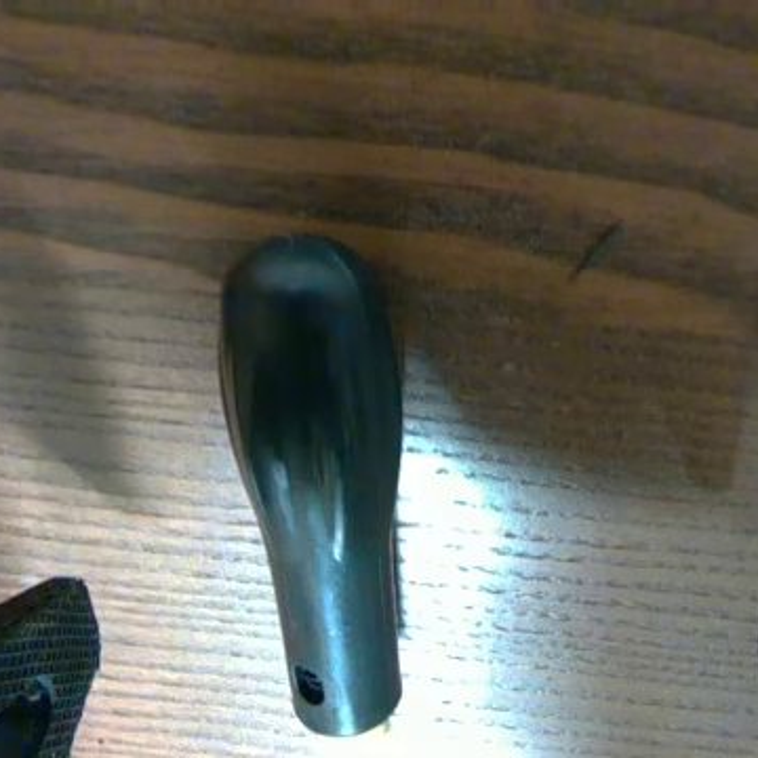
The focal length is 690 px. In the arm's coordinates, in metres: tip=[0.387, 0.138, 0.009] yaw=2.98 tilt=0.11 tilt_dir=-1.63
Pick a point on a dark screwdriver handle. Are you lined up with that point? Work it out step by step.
Dark screwdriver handle: pixel (314, 506)
Where the gripper would land: (426, 539)
Gap right in the image ≈ -0.015 m
Gap up in the image ≈ 0.017 m
Image right, in the arm's axes = (cos(yaw), sin(yaw)) = (cos(2.98), sin(2.98)) = (-0.987, 0.161)
Image up, in the arm's axes = (-sin(yaw), cos(yaw)) = (-0.161, -0.987)
Move = gap right · image right + gap up · image up = -0.015 · (-0.987, 0.161) + 0.017 · (-0.161, -0.987) = (0.012, -0.019) m
Target = tip + move = (0.387, 0.138) + (0.012, -0.019) = (0.399, 0.119) m
Length of the move = √(0.012² + (-0.019)²) = 0.022 m
Lined up (within 0.02 m)? 0.022 ≥ 0.02, so no
